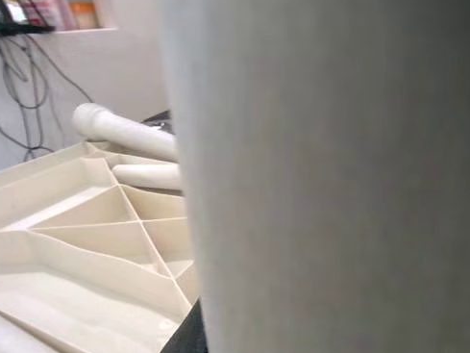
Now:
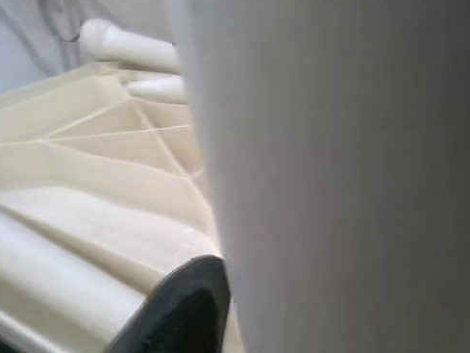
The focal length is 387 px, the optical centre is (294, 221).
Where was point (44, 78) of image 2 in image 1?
[32, 157]
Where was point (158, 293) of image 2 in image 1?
on the gripper
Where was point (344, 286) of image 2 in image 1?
out of view
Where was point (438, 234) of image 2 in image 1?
out of view
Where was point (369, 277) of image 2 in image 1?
out of view
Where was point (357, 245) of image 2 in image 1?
out of view
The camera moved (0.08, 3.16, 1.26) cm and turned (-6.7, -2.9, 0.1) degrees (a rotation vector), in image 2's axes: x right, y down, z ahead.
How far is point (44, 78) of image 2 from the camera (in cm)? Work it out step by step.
Match in image 1: (32, 157)
Lens distortion: small
With the camera's turn undone = (32, 157) rotated by (6.7, 2.9, -0.1) degrees = (53, 113)
Disparity in y = 113 - 78 = 35 px
Pixels from centre = 113 - 221 = -108 px
Depth = (focal length * move down - pixels from centre * move ahead) / disparity = (387 * 3.16 - (-108) * 1.26) / 35 = (1222.92 - (-136.08)) / 35 = 1359 / 35 = 38.8 cm
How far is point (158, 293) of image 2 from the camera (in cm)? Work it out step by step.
Match in image 1: it moves with the camera, so can't triangulate
Depth by eye ≈ 7.3 cm
